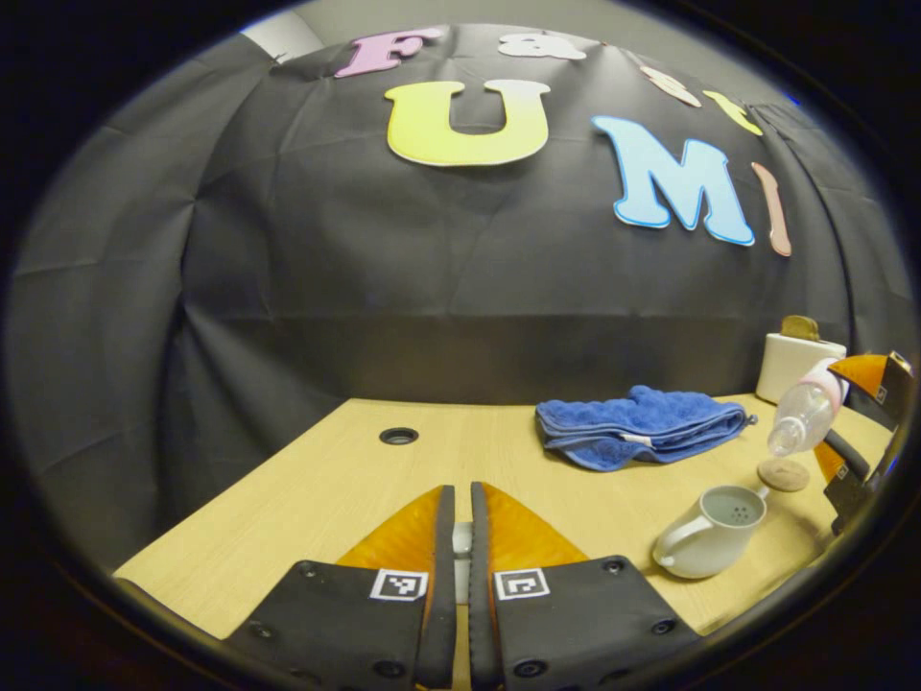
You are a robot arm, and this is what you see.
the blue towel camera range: 36 centimetres
